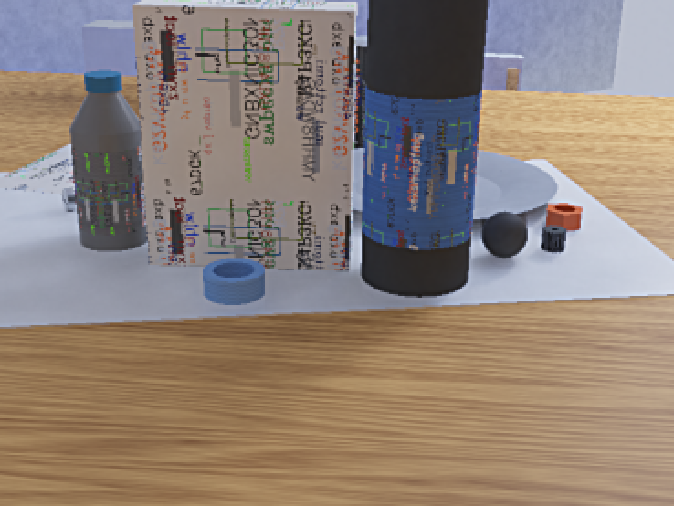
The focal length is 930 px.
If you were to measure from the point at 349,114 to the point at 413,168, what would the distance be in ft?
0.243

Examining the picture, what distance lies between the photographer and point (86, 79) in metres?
0.767

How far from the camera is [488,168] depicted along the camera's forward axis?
3.360 feet

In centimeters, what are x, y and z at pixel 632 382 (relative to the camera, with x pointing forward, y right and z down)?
(60.4, 19.3, 8.5)

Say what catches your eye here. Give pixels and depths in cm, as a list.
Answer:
- ball (505,234): 77.8 cm
- bottle (108,167): 77.5 cm

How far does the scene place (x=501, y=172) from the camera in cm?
101.0

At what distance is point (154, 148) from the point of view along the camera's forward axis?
73.7 cm

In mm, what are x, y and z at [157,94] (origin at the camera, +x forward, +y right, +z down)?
(721, -138, -123)

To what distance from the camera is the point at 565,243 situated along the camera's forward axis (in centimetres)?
81.7

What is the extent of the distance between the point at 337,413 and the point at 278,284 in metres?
0.198

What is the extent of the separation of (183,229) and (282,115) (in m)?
0.126

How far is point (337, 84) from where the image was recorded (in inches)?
28.03

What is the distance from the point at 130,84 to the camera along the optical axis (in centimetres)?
146.8

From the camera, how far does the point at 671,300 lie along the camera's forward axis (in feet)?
2.385
